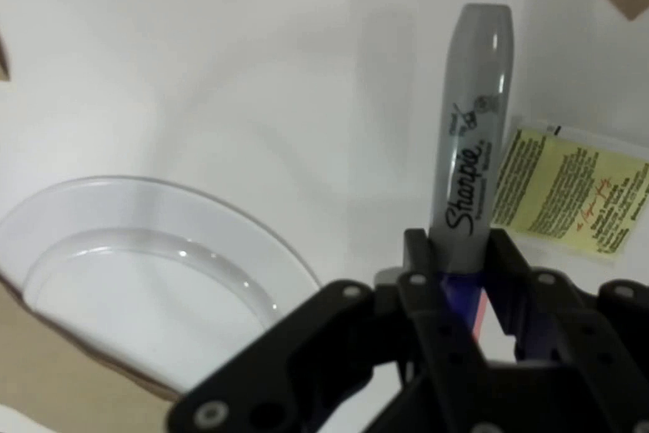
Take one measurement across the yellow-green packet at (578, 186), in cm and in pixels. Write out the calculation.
Real size ≈ 4.8 cm
Edges: (561, 244), (591, 144)
Apparent size = √((591 − 561)² + (244 − 144)²) = 104 px
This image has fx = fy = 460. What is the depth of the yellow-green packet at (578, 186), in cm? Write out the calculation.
Distance from the camera = focal length × real size ÷ apparent size = 460 × 4.8 ÷ 104 = 21.2 cm
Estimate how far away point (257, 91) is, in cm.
18.2
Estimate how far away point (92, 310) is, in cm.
23.3
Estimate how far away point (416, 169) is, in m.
0.20
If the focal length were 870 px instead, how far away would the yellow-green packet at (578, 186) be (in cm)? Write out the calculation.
Distance from the camera = focal length × real size ÷ apparent size = 870 × 4.8 ÷ 104 = 40.2 cm
